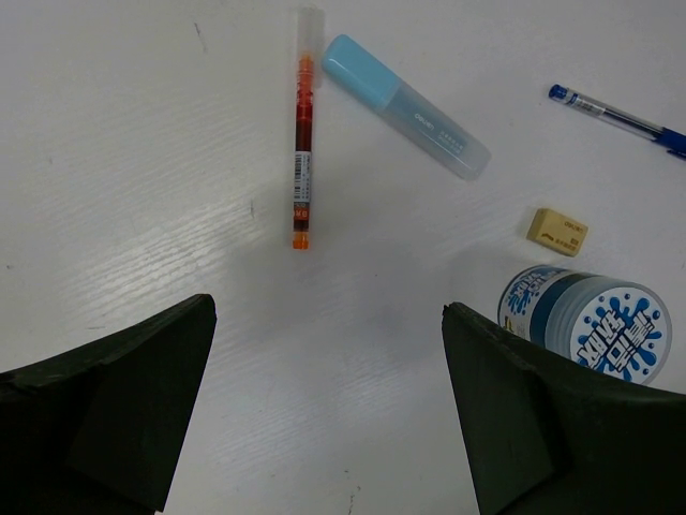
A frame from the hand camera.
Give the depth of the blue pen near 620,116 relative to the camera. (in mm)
Depth: 277mm.

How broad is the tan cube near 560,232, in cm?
Something like 2.3cm.

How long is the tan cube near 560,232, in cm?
Somewhere around 3.6cm.

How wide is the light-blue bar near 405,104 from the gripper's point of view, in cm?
2.5cm wide.

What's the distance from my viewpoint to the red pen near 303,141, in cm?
I'd say 24.7cm.

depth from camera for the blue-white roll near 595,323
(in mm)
It's about 218mm away.

